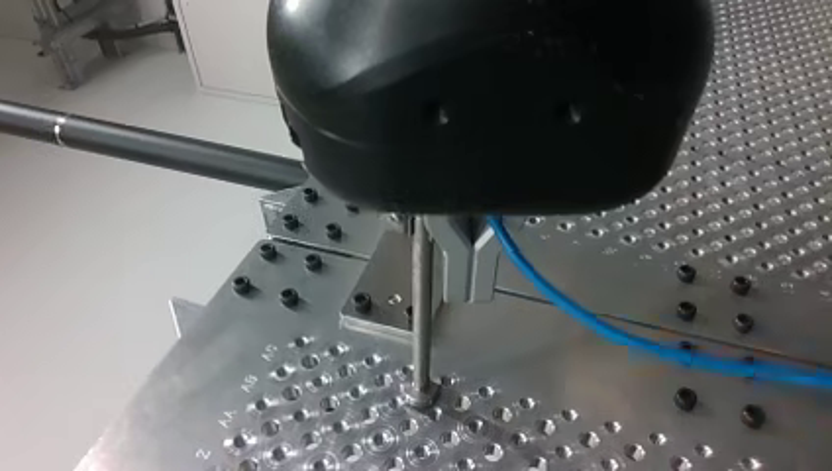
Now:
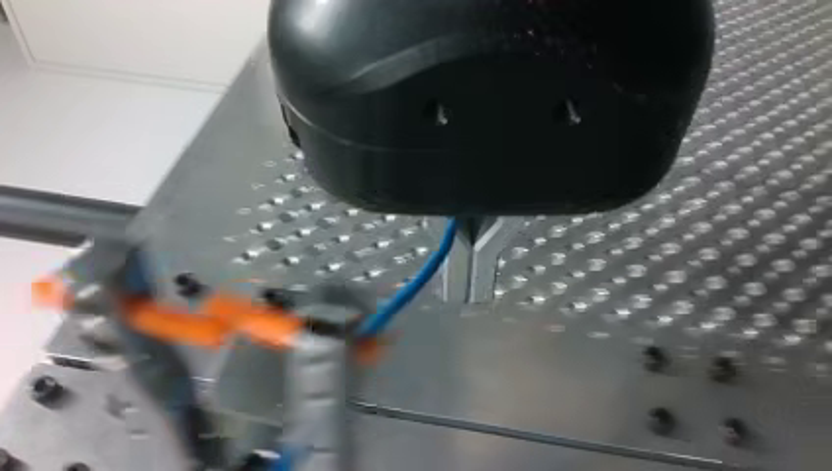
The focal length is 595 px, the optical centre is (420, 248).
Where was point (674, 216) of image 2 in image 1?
[723, 186]
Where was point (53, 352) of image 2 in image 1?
[271, 234]
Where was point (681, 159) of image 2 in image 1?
[738, 147]
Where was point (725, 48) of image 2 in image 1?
[796, 66]
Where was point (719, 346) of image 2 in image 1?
[743, 272]
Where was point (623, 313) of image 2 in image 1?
[668, 245]
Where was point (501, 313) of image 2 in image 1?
[572, 237]
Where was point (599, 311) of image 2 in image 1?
[649, 242]
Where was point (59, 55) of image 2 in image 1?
[221, 82]
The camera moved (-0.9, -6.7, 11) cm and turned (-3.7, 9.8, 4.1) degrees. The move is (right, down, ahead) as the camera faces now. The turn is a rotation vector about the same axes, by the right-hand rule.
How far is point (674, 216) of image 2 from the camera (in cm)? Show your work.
In image 1: (723, 186)
Lens distortion: small
Without the rotation = (723, 186) rotated by (3.7, -9.8, -4.1) degrees = (600, 135)
Disparity in y = 135 - 216 = -81 px
Pixels from centre = 135 - 248 = -113 px
Depth = (focal length * move down - pixels from centre * move ahead) / disparity = (595 * (-6.7) - (-113) * 11) / (-81) = (-3986.5 - (-1243)) / (-81) = -2743.5 / (-81) = 33.9 cm
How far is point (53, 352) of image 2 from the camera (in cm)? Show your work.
In image 1: (271, 234)
Lens distortion: small
Without the rotation = (271, 234) rotated by (3.7, -9.8, -4.1) degrees = (154, 209)
Disparity in y = 209 - 352 = -143 px
Pixels from centre = 209 - 248 = -39 px
Depth = (focal length * move down - pixels from centre * move ahead) / disparity = (595 * (-6.7) - (-39) * 11) / (-143) = (-3986.5 - (-429)) / (-143) = -3557.5 / (-143) = 24.9 cm
